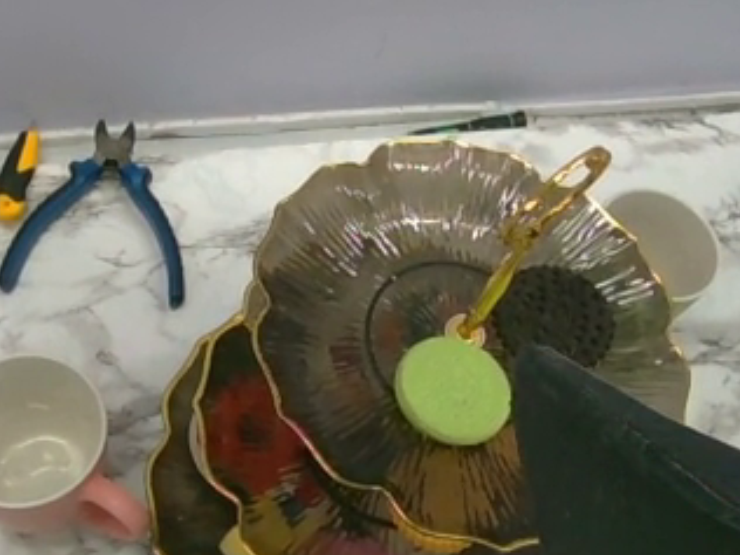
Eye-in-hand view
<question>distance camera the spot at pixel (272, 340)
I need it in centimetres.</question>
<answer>~33.4 centimeters</answer>
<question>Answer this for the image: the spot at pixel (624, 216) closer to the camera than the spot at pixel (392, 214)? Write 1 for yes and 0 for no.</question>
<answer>0</answer>
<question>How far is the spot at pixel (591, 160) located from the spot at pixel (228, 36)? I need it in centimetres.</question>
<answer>~38.5 centimeters</answer>
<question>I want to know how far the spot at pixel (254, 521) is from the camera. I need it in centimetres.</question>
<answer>~49.7 centimeters</answer>
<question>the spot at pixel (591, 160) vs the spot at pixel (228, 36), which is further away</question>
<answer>The spot at pixel (228, 36)</answer>
